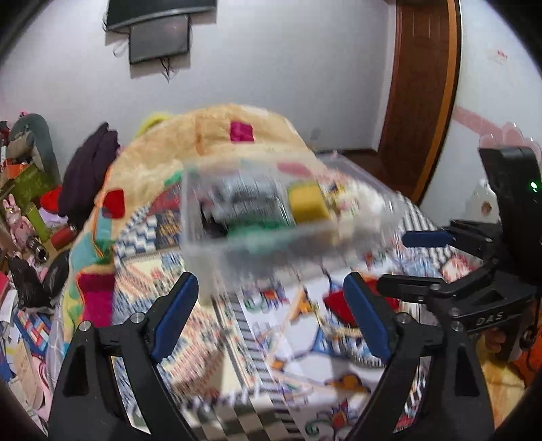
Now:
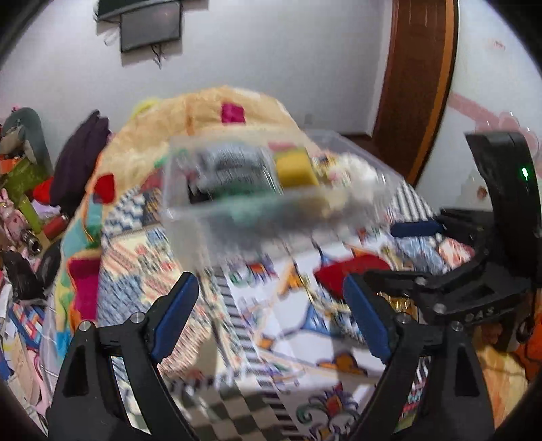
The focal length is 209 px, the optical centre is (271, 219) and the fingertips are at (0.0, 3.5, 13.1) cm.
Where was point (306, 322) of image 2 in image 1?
[315, 345]
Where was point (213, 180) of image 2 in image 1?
[229, 212]
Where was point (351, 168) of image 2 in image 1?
[359, 195]
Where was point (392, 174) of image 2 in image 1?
[398, 200]
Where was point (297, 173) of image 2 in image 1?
[309, 206]
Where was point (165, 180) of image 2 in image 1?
[183, 212]
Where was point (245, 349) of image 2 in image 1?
[258, 370]
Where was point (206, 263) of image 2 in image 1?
[221, 289]
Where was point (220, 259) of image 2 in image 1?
[235, 287]
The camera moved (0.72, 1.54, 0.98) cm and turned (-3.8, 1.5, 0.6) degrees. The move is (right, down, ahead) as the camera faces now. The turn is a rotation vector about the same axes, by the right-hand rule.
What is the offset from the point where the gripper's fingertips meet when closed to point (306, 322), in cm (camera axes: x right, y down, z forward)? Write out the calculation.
Match in image 1: (315, 345)
Lens distortion: too large to triangulate
Depth ~ 15.7 cm
Right of the camera ~ 2.9 cm
Down from the camera ~ 8.6 cm
From the fingertips = (right, down, depth) - fingertips = (2.9, 8.6, 15.7) - (0.0, 3.5, 13.1) = (2.9, 5.1, 2.6) cm
Between the fingers? no
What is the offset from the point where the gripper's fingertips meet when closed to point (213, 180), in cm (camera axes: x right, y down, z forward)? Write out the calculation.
Match in image 1: (229, 212)
Lens distortion: too large to triangulate
Depth ~ 17.5 cm
Right of the camera = (x - centre x) * depth / focal length = (213 - 271) * 17.5 / 209 = -4.9 cm
Down from the camera = (y - centre y) * depth / focal length = (180 - 219) * 17.5 / 209 = -3.3 cm
From the fingertips = (right, down, depth) - fingertips = (-4.9, -3.3, 17.5) - (0.0, 3.5, 13.1) = (-4.9, -6.8, 4.4) cm
Between the fingers? no
